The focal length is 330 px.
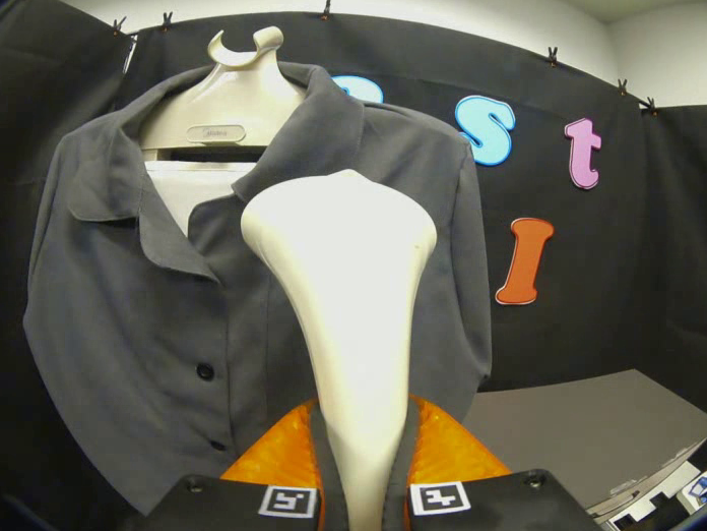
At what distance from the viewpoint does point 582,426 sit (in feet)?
1.20

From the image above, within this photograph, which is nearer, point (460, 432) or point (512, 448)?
point (460, 432)

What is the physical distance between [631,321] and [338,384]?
5.070ft

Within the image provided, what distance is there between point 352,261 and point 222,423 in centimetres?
23.0

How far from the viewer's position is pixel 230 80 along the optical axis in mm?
225

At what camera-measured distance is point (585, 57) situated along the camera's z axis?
800mm

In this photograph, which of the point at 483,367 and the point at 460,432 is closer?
the point at 460,432

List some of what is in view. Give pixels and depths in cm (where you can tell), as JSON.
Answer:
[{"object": "dark grey button-up shirt", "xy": [144, 321], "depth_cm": 22.4}, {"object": "cream garment steamer", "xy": [342, 259], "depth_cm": 12.9}, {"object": "cream hanger stand", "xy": [237, 102]}]

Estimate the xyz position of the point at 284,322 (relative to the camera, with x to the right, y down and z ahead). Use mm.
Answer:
(-51, 49, 235)

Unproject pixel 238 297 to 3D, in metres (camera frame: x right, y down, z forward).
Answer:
(-0.085, 0.027, 0.229)

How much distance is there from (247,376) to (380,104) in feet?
0.89

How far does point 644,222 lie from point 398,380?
1.44 meters

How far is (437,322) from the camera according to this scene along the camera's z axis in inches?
9.85

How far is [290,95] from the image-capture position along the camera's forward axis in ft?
0.76

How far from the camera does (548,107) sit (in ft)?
2.71

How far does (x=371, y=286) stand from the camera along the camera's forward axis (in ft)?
0.42

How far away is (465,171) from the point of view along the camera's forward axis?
23.7cm

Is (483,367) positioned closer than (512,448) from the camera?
Yes
